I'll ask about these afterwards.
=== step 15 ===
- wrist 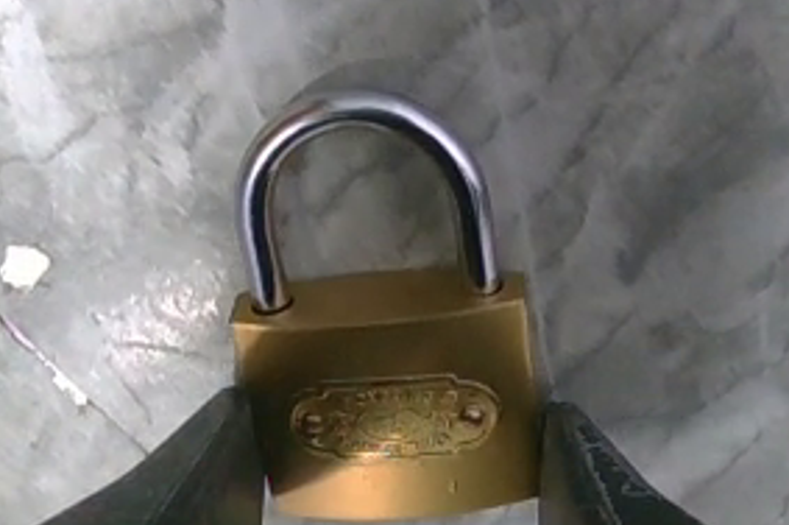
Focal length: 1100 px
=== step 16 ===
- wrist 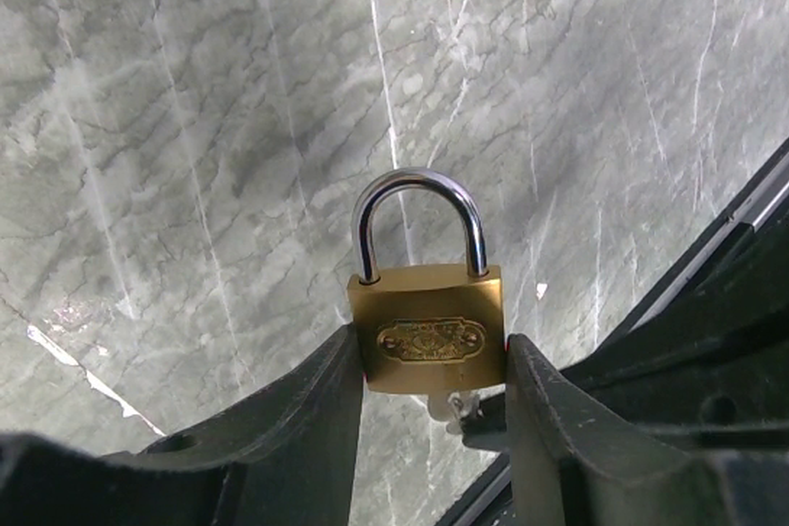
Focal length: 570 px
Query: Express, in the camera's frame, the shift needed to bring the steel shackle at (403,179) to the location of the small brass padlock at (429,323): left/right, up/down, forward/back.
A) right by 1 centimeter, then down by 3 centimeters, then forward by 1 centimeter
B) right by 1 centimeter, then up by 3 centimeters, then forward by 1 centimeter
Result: A
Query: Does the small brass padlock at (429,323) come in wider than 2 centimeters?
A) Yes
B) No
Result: A
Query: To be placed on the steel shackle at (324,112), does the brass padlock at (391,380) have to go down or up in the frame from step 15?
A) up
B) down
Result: A
